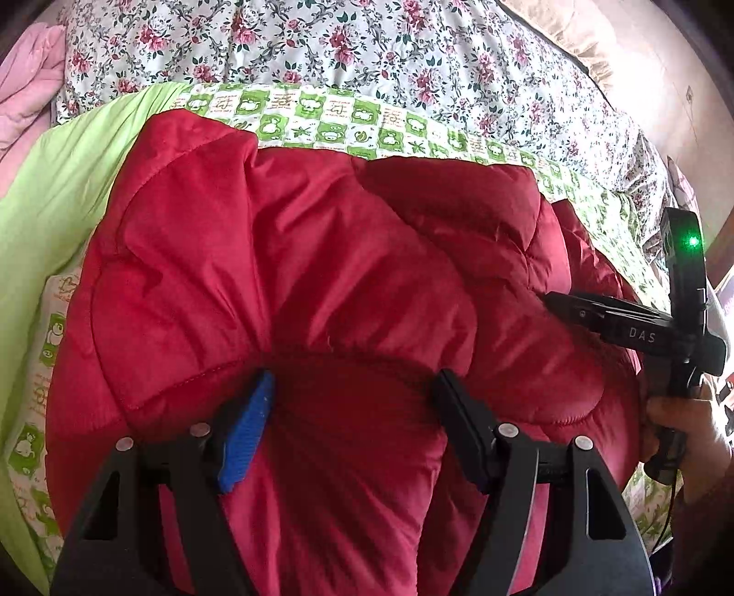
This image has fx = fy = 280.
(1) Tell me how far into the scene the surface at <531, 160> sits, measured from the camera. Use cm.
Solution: 41.2cm or so.
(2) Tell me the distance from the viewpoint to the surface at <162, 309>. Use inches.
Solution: 3.7in or so.
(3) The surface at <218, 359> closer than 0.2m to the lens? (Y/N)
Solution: Y
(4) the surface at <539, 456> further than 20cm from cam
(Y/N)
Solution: N
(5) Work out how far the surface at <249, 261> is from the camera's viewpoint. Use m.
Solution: About 0.117m from the camera.
